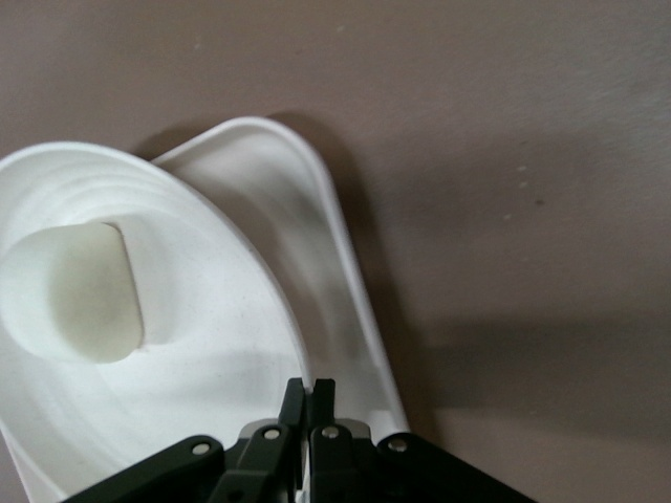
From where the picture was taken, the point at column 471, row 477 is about 9.5 centimeters away.
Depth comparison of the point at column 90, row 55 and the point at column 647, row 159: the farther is the point at column 90, row 55.
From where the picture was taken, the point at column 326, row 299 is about 16.5 centimeters away.
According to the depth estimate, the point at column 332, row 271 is 16.0 centimeters from the camera.
